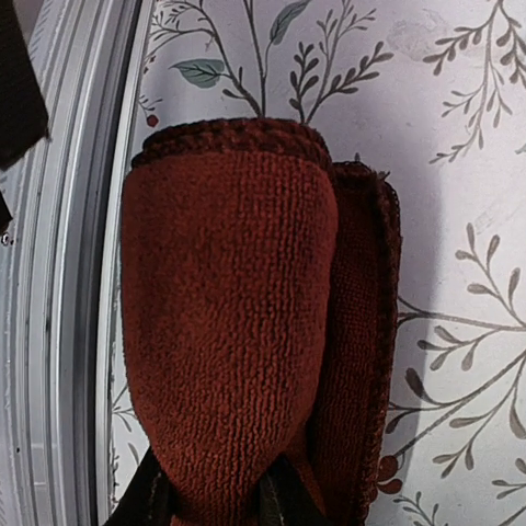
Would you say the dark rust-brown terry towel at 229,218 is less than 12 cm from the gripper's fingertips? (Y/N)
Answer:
Y
